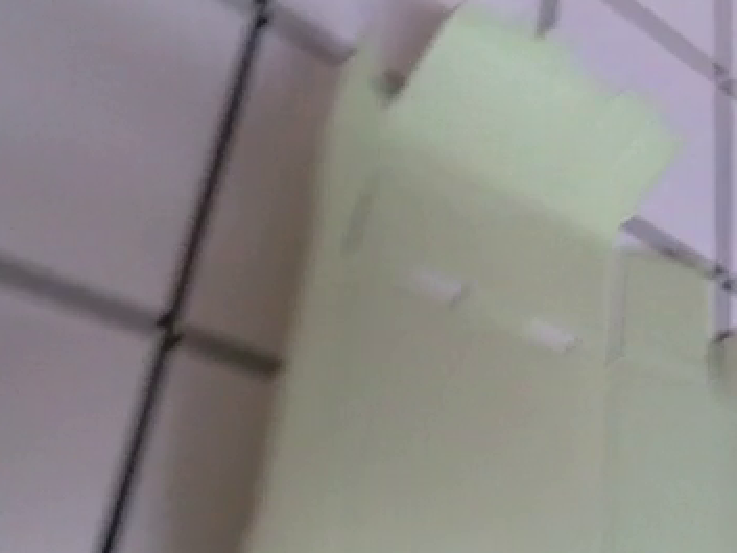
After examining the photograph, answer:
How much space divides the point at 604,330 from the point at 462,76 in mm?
94

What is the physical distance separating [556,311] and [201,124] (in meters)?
0.122

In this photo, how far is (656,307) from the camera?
11.36 inches

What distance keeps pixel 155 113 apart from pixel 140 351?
6.1 cm

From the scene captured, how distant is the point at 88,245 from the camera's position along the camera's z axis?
0.190m

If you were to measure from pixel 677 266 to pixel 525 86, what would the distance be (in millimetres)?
95

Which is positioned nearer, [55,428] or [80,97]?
[55,428]

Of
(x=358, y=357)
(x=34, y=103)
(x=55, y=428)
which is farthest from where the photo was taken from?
(x=358, y=357)

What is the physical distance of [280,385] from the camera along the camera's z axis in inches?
7.96

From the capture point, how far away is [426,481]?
21.5 centimetres

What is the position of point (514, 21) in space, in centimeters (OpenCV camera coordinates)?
(5.1, -8.8, 29.6)

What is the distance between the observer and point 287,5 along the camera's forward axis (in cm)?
24.4

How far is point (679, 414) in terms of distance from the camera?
0.277m

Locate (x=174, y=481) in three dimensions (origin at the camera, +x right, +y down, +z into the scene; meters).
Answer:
(-0.043, 0.045, 0.181)

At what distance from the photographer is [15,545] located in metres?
0.160

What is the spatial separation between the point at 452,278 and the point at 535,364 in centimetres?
3.8

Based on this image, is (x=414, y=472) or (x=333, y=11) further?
(x=333, y=11)

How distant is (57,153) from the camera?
0.193 meters

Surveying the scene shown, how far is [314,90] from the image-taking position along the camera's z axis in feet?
0.784

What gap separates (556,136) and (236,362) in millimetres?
135

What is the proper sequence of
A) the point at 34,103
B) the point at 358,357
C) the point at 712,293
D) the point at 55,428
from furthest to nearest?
1. the point at 712,293
2. the point at 358,357
3. the point at 34,103
4. the point at 55,428

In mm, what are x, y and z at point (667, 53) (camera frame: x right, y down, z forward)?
(123, -91, 344)

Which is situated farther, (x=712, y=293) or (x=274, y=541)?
(x=712, y=293)
